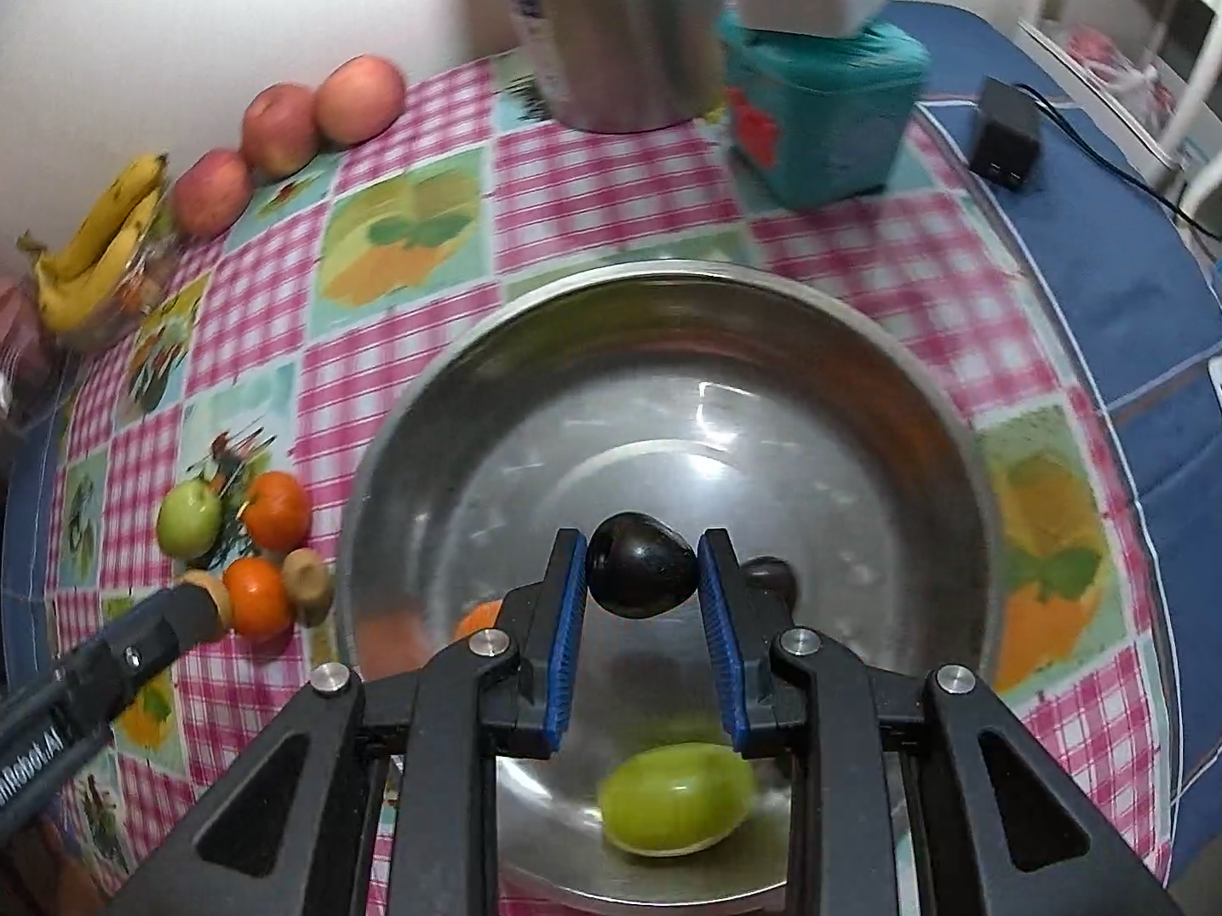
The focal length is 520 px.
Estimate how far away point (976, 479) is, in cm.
14.7
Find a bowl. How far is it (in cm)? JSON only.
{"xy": [809, 338], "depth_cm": 18.4}
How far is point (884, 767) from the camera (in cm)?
5.0
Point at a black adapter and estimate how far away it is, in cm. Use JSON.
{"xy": [1006, 132], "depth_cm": 20.1}
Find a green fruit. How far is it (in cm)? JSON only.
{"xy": [674, 798], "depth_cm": 12.3}
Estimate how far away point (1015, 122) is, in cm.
20.2
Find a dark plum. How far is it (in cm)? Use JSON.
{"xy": [643, 565], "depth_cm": 10.9}
